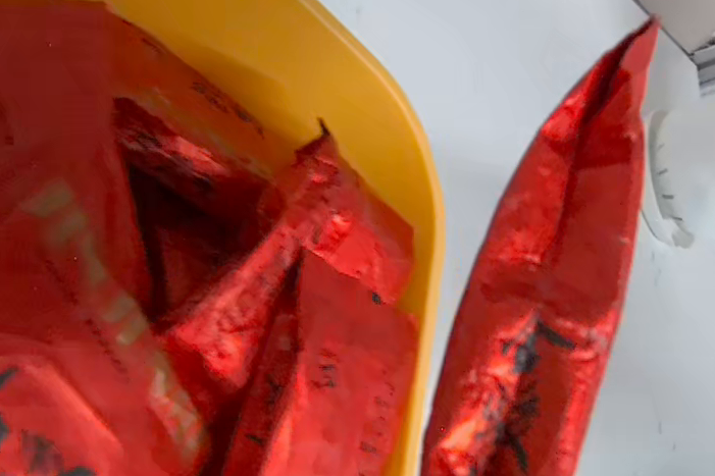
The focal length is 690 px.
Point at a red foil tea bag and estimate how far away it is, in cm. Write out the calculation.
Pixel: (539, 314)
Endpoints: (455, 320), (605, 365)
Apparent size = sqrt((605 - 455)**2 + (365 - 320)**2) = 157 px
True size ~ 2.2 cm
Distance from the camera = focal length * true size / apparent size = 690 * 2.2 / 157 = 9.7 cm
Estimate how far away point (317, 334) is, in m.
0.191
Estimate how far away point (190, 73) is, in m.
0.227
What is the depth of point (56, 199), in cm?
14.5
